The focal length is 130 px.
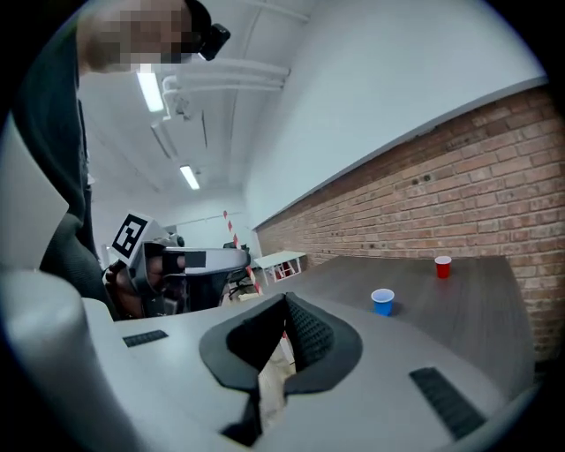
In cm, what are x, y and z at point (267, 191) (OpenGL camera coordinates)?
(-29.3, 61.4, -229.0)

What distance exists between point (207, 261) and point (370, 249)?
109.5 cm

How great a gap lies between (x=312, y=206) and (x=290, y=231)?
2.413 feet

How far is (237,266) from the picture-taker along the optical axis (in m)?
0.158

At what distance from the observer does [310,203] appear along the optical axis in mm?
1513

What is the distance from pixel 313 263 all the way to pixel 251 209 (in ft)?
8.526

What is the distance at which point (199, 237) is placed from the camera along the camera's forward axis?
3.893 metres

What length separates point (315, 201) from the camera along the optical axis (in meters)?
1.429

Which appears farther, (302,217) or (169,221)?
(169,221)

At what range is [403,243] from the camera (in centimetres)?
68.0

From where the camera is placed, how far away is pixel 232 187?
4.275 metres

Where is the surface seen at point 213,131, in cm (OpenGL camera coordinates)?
(-136.4, 181.5, -205.1)

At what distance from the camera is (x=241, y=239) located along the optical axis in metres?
4.184

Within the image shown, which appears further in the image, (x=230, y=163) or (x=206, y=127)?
(x=230, y=163)

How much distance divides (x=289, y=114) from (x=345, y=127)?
86.8 centimetres

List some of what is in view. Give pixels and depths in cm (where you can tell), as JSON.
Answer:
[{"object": "red cup", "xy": [443, 266]}, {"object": "blue cup", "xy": [383, 300], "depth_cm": 35.1}]

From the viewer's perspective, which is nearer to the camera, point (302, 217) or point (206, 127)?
point (302, 217)

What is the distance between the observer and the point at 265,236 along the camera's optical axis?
3505mm
